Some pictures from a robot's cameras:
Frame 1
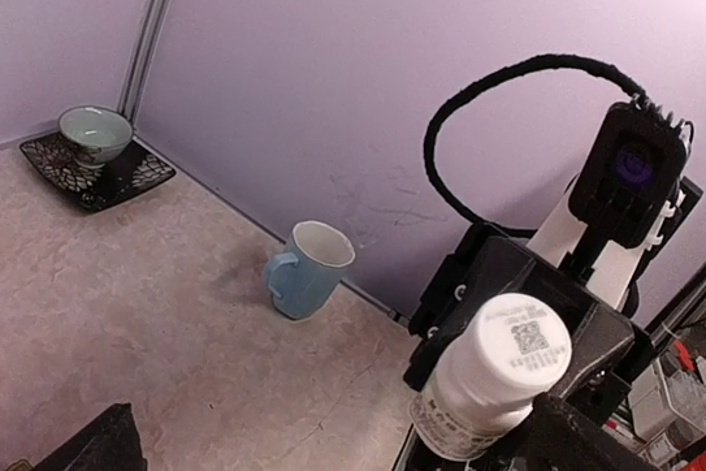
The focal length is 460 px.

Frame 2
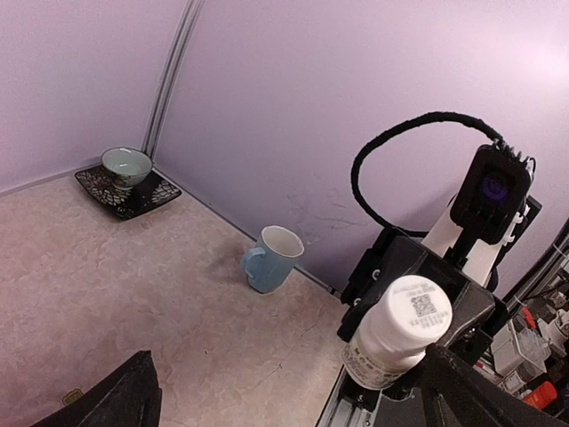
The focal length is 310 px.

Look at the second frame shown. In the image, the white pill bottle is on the right.
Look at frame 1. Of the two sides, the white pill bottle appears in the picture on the right.
